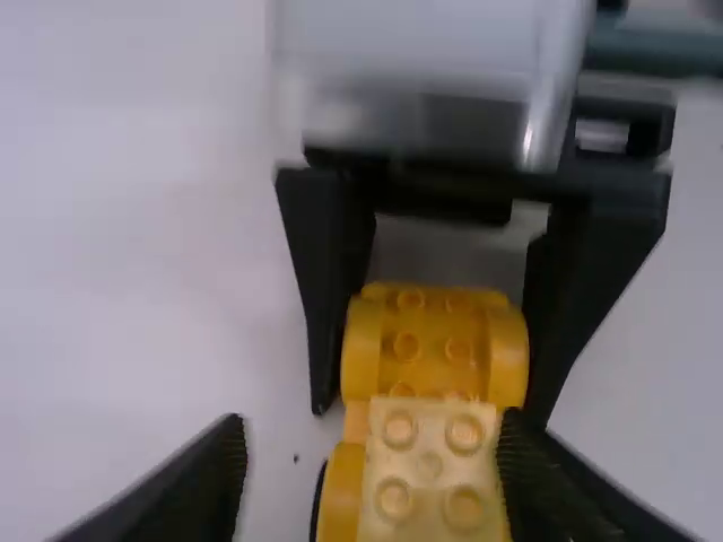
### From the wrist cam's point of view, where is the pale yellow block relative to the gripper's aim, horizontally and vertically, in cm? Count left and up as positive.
[-1.3, -1.4]

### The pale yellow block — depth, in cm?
10.5

